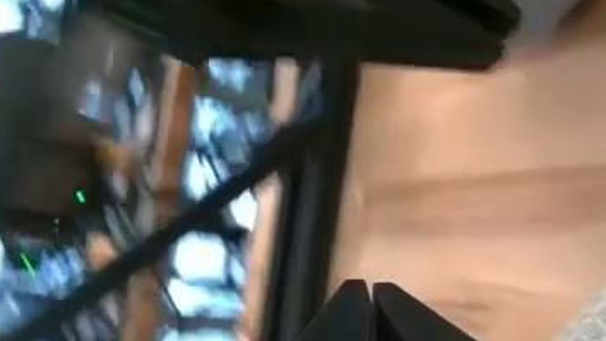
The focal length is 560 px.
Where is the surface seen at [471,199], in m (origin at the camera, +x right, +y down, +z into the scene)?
(0.074, 0.013, 0.240)

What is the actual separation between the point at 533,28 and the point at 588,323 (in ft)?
0.334

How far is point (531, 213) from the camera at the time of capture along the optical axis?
204mm

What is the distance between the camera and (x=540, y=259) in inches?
7.70

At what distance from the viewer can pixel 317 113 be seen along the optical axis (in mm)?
356

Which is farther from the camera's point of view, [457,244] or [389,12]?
[457,244]

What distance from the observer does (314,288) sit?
35.0 cm

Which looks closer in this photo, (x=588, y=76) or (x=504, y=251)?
(x=588, y=76)

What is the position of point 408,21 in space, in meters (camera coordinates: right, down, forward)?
(0.023, -0.032, 0.121)

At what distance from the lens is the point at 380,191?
31.5 centimetres

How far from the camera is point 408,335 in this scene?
0.080m

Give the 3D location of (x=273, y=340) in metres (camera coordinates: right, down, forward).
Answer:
(-0.021, 0.121, 0.391)

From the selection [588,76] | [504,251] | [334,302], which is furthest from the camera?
[504,251]

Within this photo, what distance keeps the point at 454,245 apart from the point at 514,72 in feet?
0.255

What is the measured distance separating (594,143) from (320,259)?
199mm

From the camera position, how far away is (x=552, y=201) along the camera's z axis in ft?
0.645

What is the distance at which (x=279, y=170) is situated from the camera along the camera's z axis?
0.343 metres

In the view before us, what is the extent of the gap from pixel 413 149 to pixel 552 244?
0.111 meters

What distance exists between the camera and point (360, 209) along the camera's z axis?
0.336 metres

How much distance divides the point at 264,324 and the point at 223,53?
0.292 metres

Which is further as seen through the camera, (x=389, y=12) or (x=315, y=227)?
(x=315, y=227)

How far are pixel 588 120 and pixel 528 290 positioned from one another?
0.064m

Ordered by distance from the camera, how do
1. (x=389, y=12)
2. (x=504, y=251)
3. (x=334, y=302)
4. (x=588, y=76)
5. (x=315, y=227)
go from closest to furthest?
(x=334, y=302) < (x=389, y=12) < (x=588, y=76) < (x=504, y=251) < (x=315, y=227)
